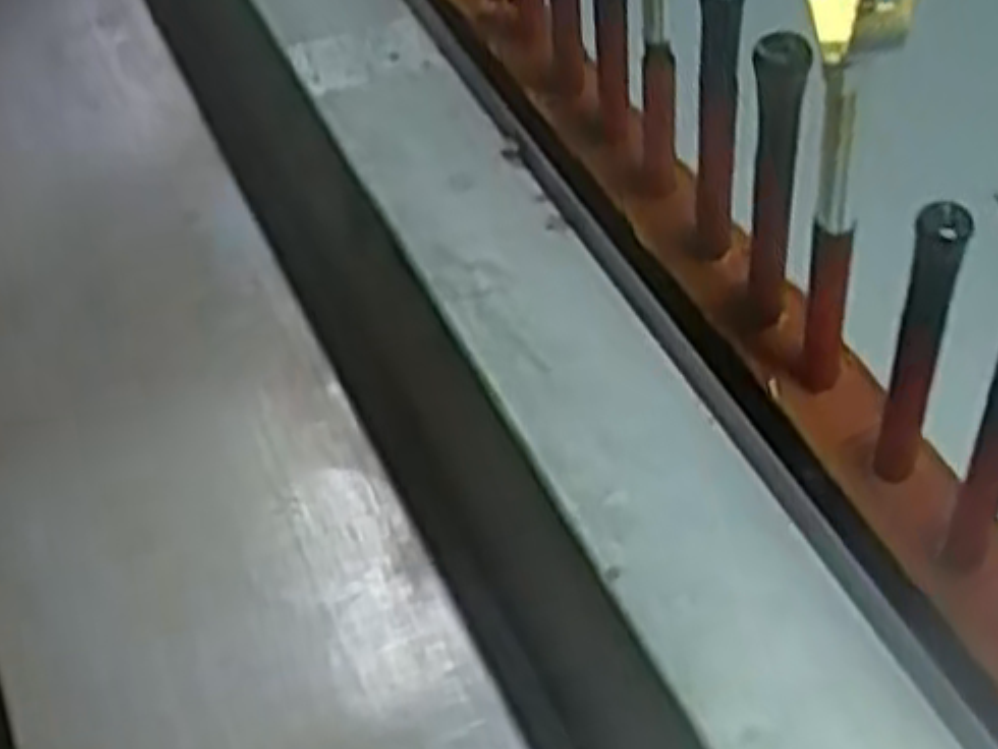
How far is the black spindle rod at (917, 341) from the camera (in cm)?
54.0
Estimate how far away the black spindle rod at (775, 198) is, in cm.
59.6
